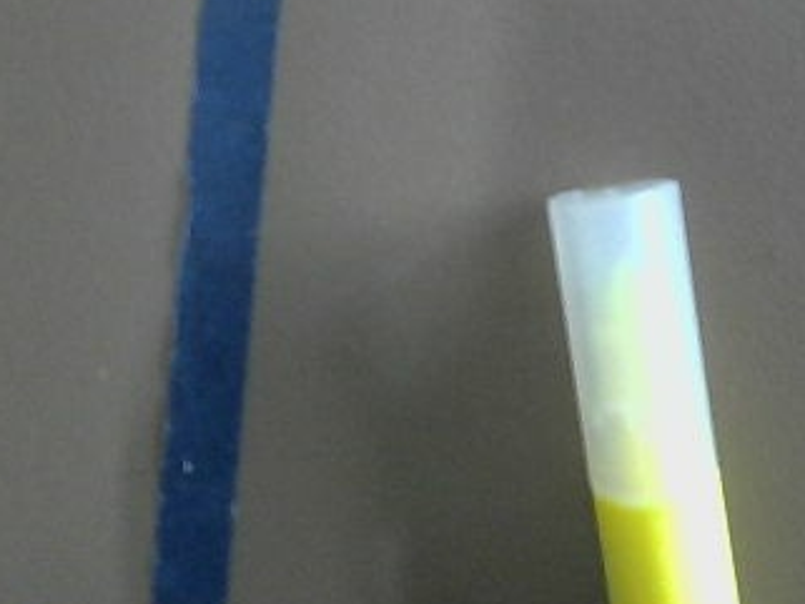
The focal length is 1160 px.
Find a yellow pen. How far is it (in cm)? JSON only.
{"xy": [618, 234], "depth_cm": 13.4}
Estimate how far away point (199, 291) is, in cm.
14.7
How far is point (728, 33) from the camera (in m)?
0.142
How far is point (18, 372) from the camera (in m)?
0.149
